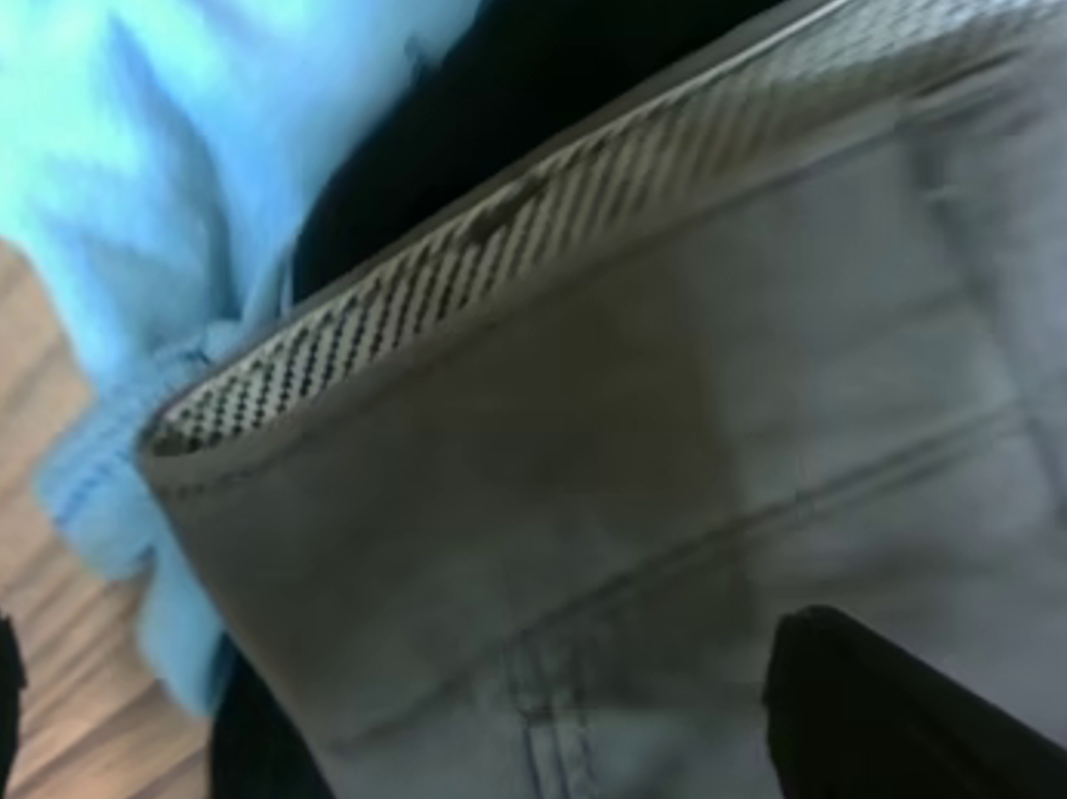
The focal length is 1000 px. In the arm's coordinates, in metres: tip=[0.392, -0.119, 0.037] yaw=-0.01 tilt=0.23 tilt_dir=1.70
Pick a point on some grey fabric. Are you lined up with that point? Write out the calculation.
Grey fabric: at (951, 390)
Spot straight below the gripper: (394, 601)
Gap right in the image ≈ 0.057 m
Gap up in the image ≈ 0.024 m
Image right, in the arm's axes = (cos(yaw), sin(yaw)) = (cos(-0.01), sin(-0.01)) = (1.000, -0.010)
Image up, in the arm's axes = (-sin(yaw), cos(yaw)) = (0.010, 1.000)
Move = gap right × image right + gap up × image up = 0.057 × (1.000, -0.010) + 0.024 × (0.010, 1.000) = (0.057, 0.023) m
New position = tip + move = (0.392, -0.119) + (0.057, 0.023) = (0.449, -0.096) m
Length of the move = √(0.057² + 0.023²) = 0.061 m
Lined up (within 0.02 m)? 0.061 ≥ 0.02, so no
